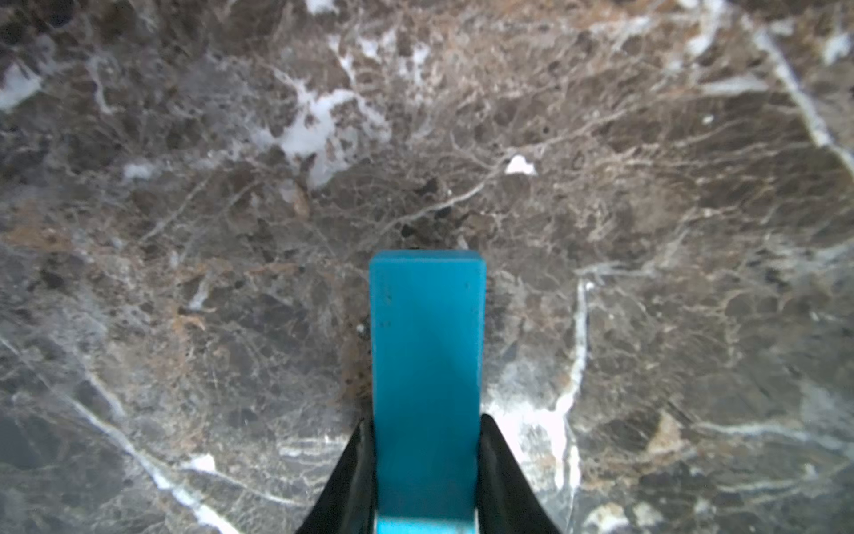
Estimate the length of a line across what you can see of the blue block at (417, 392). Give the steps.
Physical size ≈ 2.8 cm
Edge pixels: (373, 392), (479, 392)
Size in pixels = 479 − 373 = 106 px
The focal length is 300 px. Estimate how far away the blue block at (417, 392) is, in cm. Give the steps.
Depth = focal length × physical size ÷ size in pixels = 300 × 2.8 ÷ 106 = 7.9 cm
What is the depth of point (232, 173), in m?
0.09
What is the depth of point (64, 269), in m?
0.10
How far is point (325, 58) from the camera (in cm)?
9.0
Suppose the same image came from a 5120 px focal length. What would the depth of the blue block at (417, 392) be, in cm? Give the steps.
Depth = focal length × physical size ÷ size in pixels = 5120 × 2.8 ÷ 106 = 135.2 cm
